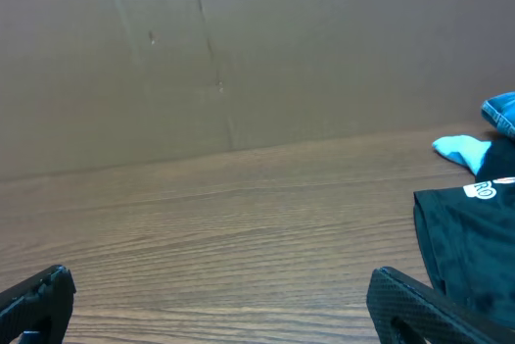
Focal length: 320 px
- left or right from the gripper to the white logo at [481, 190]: Right.
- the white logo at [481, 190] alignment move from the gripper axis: Right 28.5 cm / down 9.6 cm.
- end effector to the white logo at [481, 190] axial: 23.4 cm.
